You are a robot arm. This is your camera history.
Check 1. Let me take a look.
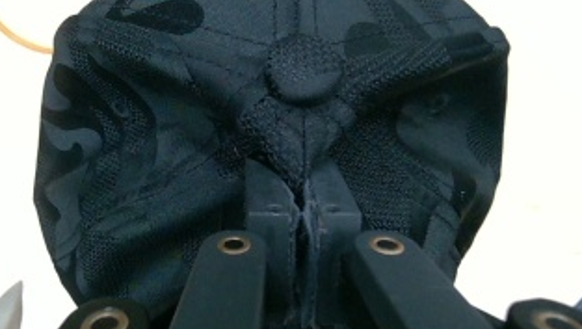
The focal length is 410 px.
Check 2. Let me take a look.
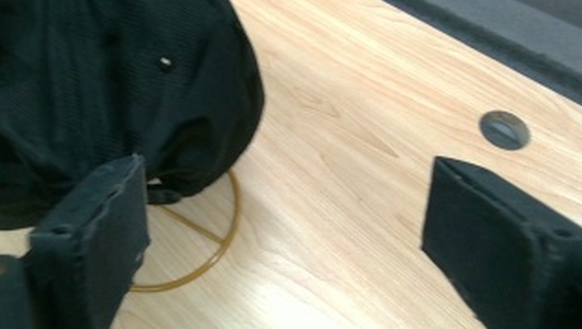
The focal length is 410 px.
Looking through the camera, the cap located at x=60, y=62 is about 15.1 cm away.
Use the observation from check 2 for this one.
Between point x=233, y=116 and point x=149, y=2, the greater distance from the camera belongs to point x=233, y=116.
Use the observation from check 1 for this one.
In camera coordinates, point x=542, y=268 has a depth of 32.6 cm.
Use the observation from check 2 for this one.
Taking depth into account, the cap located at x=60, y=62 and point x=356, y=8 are 45.1 cm apart.
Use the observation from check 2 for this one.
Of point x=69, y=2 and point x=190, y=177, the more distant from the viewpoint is point x=190, y=177.
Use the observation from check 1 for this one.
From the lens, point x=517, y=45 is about 35.4 cm away.
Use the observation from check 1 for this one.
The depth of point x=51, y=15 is 31.2 cm.
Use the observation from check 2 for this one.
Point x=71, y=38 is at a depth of 15.2 cm.
